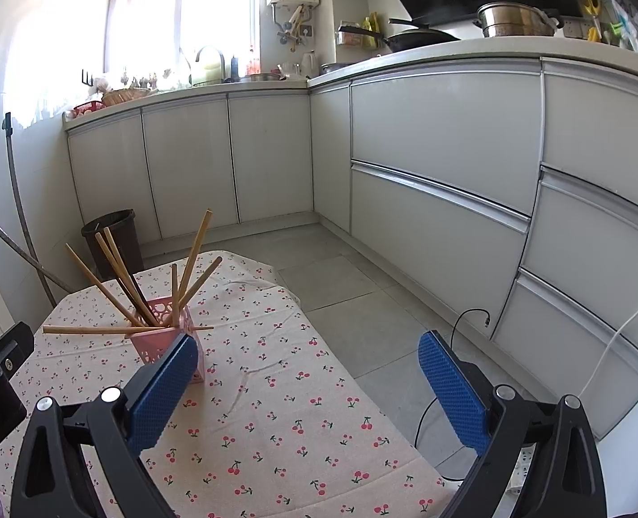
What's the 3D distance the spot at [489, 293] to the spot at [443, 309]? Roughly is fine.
It's about 22 centimetres.
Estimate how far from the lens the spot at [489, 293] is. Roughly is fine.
It's roughly 57 centimetres from the lens.
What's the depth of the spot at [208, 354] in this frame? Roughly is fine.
That's 36 centimetres.
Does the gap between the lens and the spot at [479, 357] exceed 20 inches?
yes
